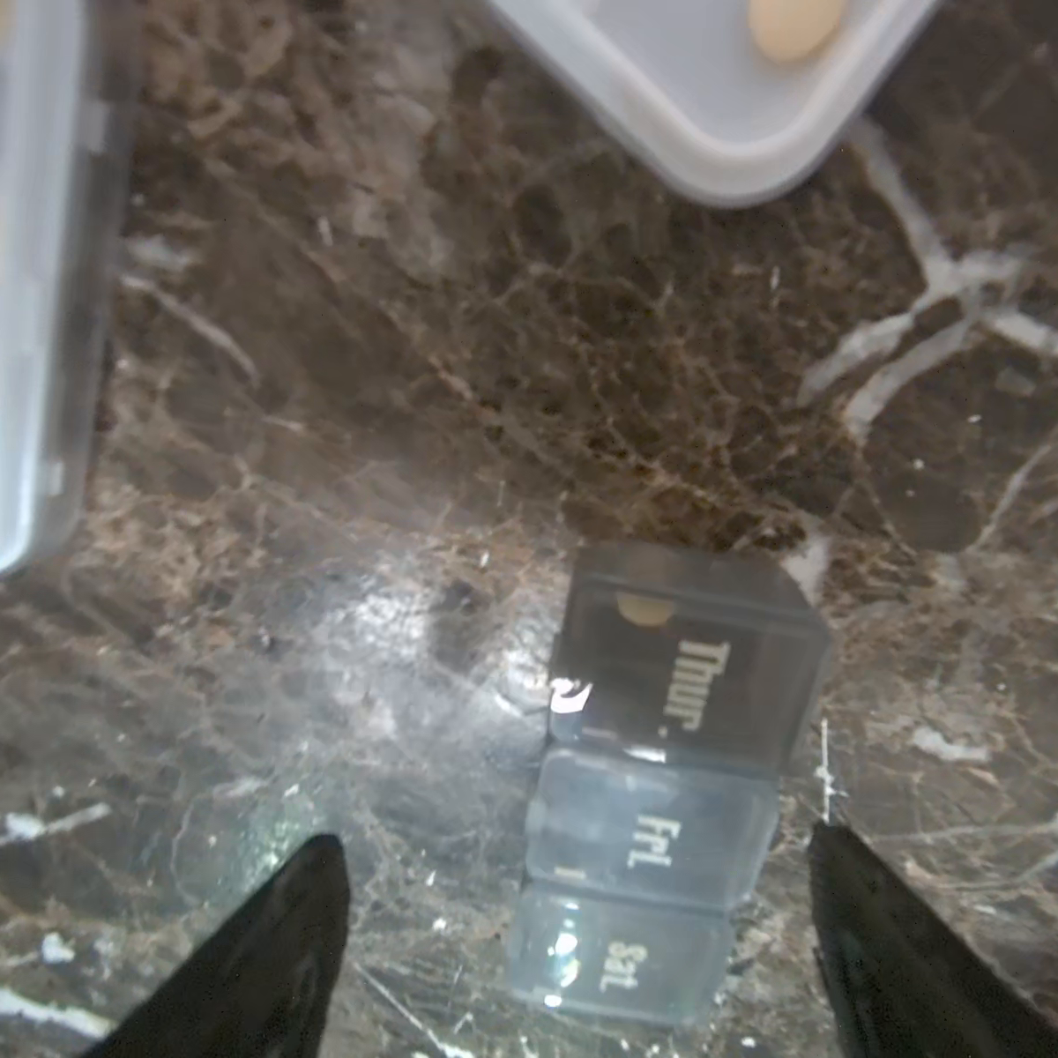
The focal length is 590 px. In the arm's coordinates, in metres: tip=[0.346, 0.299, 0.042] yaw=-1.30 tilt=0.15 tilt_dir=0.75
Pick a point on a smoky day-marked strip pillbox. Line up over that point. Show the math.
Smoky day-marked strip pillbox: at (660, 779)
Where the gripper would land: (585, 836)
Error right in the image ≈ 0.012 m
Error up in the image ≈ 0.012 m
Image right, in the arm's axes = (cos(yaw), sin(yaw)) = (cos(-1.30), sin(-1.30)) = (0.267, -0.964)
Image up, in the arm's axes = (-sin(yaw), cos(yaw)) = (0.964, 0.267)
Move = error right · image right + error up · image up = 0.012 · (0.267, -0.964) + 0.012 · (0.964, 0.267) = (0.015, -0.008) m
Target = tip + move = (0.346, 0.299) + (0.015, -0.008) = (0.361, 0.291) m
Length of the move = √(0.015² + (-0.008)²) = 0.017 m
Lined up to begin with (within 0.02 m)? 0.017 < 0.02, so yes
